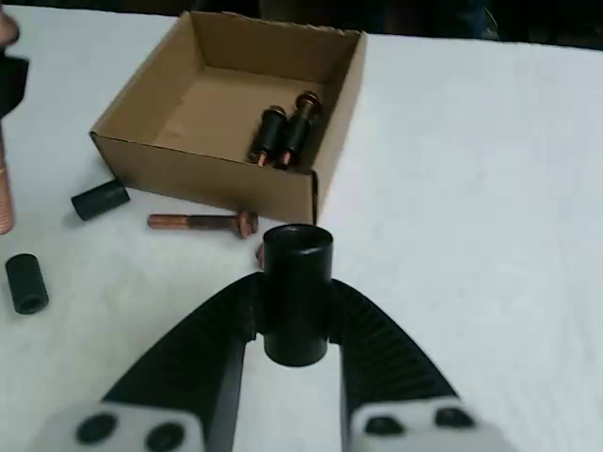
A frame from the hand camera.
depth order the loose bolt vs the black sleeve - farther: the loose bolt
